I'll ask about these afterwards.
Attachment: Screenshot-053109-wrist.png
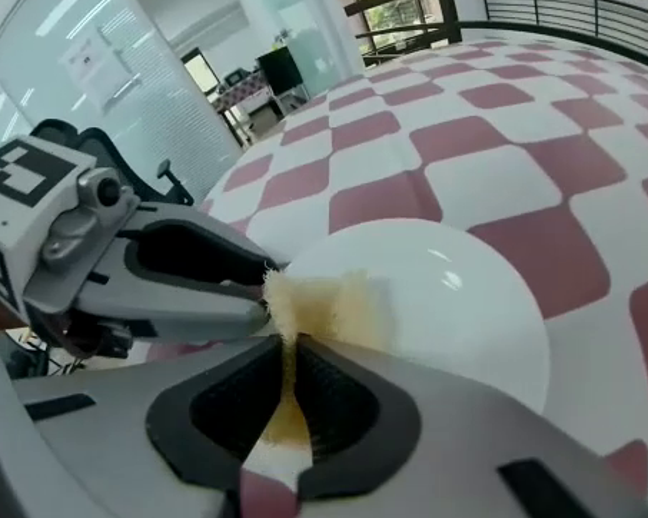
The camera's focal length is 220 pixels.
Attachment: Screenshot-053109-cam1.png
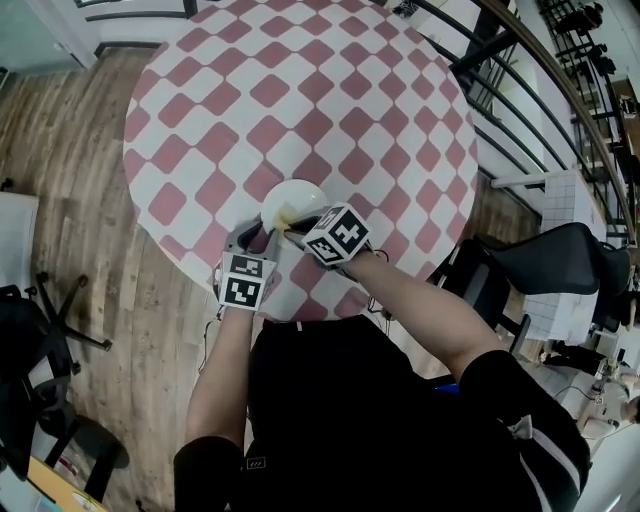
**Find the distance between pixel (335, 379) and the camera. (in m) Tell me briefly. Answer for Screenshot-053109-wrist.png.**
0.081 m or so.

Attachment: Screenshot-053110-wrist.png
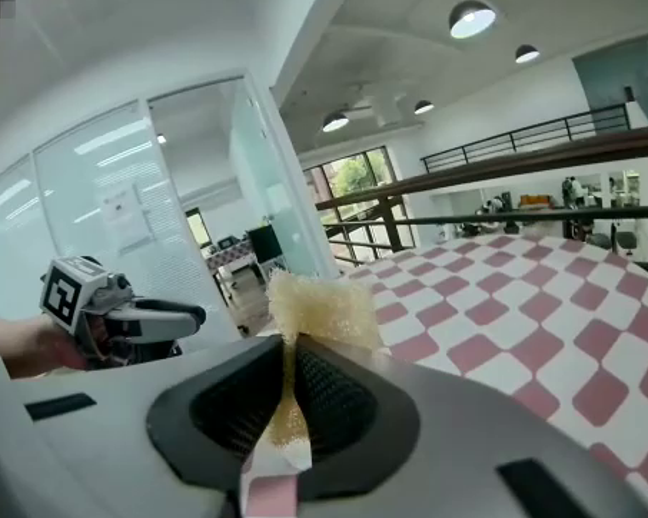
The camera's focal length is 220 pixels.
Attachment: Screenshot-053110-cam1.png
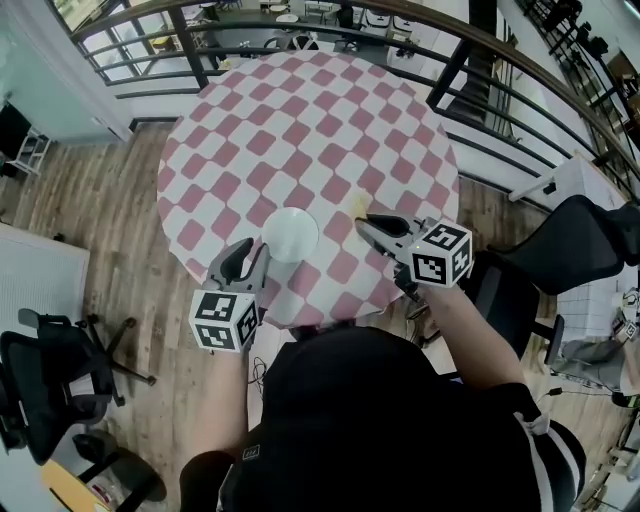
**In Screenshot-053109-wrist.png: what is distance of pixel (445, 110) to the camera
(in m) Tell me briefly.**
Looks like 0.198 m.

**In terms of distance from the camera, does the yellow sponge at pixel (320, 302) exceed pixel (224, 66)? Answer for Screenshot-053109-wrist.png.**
No

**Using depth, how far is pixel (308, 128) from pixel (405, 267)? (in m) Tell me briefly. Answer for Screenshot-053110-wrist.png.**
~4.333 m

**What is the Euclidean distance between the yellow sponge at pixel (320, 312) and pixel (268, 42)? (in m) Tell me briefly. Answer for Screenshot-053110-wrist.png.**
Just about 2.251 m.

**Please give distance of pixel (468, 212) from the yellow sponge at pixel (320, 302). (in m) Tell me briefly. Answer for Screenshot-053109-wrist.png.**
Around 0.113 m, point to point.

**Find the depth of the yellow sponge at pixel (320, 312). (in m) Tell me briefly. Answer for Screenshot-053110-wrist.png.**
I'd estimate 0.119 m.

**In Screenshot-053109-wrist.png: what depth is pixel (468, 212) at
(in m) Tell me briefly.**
0.131 m.

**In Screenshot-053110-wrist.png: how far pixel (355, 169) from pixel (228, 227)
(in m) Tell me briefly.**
Somewhere around 3.457 m.

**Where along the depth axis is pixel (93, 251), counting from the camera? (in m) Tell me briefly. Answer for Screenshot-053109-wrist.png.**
It's about 0.081 m away.

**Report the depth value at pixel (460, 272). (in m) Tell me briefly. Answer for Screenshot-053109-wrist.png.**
Around 0.108 m.

